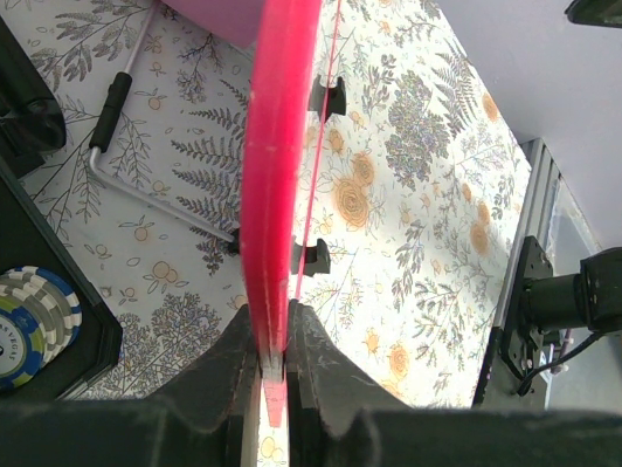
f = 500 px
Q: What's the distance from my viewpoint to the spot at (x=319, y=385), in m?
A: About 0.082 metres
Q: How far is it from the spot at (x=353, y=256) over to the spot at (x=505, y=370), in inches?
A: About 10.1 inches
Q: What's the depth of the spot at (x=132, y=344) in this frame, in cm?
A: About 27.1 centimetres
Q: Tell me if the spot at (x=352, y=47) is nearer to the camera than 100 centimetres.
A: Yes
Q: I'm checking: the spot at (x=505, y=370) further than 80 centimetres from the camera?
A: No
